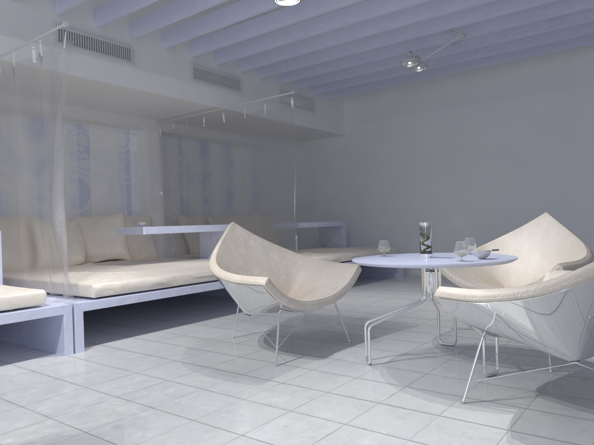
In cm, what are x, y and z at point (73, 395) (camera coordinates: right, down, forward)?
(-99, 77, 229)

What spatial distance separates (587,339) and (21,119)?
3417mm

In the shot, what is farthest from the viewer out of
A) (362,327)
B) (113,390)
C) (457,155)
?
(457,155)

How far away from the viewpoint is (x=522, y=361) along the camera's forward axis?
2604mm

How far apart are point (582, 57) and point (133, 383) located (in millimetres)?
5652

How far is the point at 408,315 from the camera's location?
3.96 m

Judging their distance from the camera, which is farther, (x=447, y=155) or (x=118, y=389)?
(x=447, y=155)

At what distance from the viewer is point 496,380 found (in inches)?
91.0

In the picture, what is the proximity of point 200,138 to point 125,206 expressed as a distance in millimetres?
1213

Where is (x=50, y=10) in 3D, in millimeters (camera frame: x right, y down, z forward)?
(-1942, -1668, 4047)

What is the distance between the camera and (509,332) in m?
1.88

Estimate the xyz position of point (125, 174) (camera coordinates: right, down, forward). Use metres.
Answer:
(-1.98, -0.56, 5.92)

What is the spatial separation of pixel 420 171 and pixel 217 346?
4.46 m

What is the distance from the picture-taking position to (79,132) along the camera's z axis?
216 inches

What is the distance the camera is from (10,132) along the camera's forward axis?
360 centimetres

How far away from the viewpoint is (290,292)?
129 inches

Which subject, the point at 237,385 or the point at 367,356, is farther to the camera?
the point at 367,356

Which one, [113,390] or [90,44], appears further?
[90,44]

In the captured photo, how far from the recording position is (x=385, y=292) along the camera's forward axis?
5.25 m

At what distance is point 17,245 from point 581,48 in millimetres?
5834

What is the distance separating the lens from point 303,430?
182 centimetres

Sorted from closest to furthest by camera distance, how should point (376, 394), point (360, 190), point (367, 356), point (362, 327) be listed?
point (376, 394), point (367, 356), point (362, 327), point (360, 190)

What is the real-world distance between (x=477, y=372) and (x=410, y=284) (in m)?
3.43
